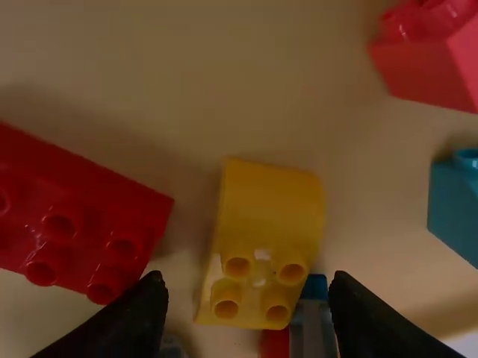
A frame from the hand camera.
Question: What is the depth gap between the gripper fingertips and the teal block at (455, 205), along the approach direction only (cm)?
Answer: about 1.4 cm

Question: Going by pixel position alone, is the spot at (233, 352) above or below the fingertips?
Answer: below

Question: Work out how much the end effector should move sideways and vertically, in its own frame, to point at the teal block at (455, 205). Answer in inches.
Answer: 2.8 in right and 0.9 in up

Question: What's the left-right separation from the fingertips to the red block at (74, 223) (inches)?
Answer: 1.8 in left

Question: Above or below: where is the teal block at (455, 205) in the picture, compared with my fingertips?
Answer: above

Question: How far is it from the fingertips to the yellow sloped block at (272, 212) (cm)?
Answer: about 2.9 cm

